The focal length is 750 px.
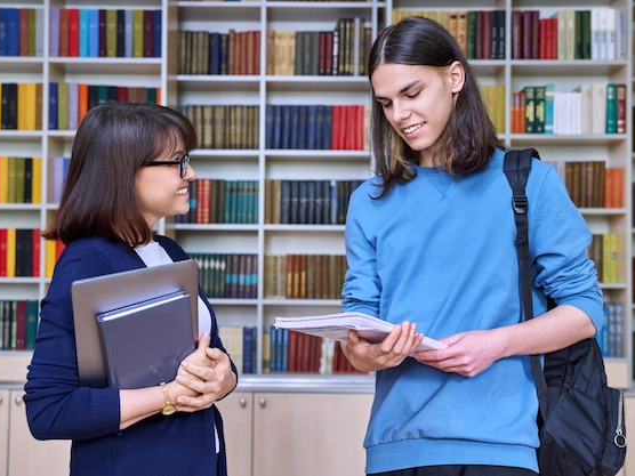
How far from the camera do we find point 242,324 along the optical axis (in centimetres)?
399

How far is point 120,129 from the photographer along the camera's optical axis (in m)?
1.49

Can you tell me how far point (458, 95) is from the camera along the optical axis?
1447mm

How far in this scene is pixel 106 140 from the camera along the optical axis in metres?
1.47

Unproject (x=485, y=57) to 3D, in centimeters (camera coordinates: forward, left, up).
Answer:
(371, -83, 89)

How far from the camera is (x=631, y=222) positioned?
143 inches

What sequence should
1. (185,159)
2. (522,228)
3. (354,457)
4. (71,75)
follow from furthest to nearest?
(71,75)
(354,457)
(185,159)
(522,228)

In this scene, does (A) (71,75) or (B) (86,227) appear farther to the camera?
(A) (71,75)

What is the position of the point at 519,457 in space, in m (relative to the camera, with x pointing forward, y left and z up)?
(1.24, -0.33, -0.36)

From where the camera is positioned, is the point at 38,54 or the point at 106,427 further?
the point at 38,54

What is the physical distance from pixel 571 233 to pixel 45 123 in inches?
118

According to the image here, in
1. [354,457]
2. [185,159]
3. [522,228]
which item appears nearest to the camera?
[522,228]

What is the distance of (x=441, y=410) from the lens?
129 centimetres

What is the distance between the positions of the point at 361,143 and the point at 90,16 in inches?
58.5

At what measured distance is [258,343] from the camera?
373cm

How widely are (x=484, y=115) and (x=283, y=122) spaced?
2.45m

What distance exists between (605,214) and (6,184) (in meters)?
2.99

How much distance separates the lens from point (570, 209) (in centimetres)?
134

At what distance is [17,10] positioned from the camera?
12.1 ft

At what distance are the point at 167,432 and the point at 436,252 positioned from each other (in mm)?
620

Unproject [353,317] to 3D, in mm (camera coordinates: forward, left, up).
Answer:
(1220, -58, -130)

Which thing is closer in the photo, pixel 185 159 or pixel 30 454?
pixel 185 159

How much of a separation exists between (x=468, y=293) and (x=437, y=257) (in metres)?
0.09
